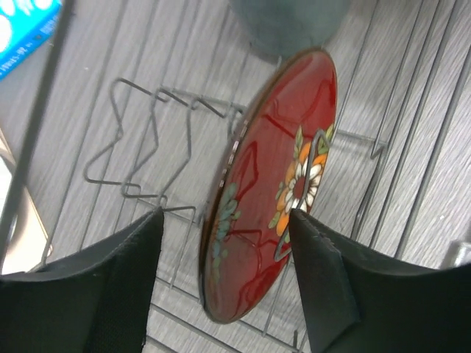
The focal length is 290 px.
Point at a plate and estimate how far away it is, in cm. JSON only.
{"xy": [260, 176], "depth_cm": 14.1}
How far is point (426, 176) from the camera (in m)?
0.219
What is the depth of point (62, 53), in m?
0.339
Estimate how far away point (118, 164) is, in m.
0.306
